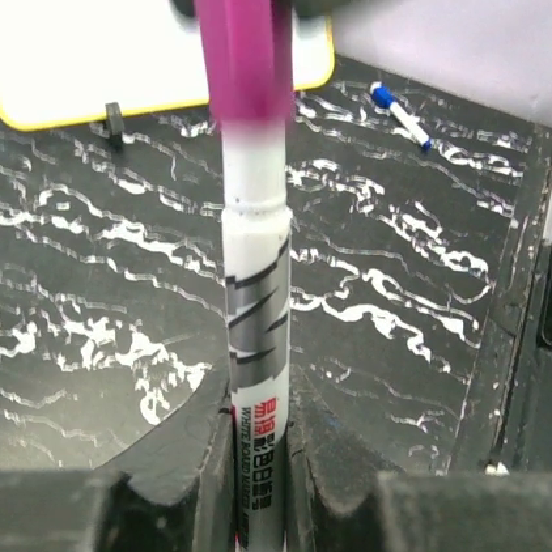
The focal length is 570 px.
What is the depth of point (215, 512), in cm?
8.3
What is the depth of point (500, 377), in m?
0.45
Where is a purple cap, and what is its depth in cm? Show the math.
Pixel: (243, 17)
Edges: (204, 55), (290, 50)
Size in the image = √((290 − 204)² + (55 − 50)²) = 86 px
Real size ≈ 1.0 cm
Distance = focal length × real size / size in the image = 570 × 1.0 / 86 = 6.6 cm
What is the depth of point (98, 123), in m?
0.57
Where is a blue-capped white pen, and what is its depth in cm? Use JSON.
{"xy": [385, 101], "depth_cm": 64.7}
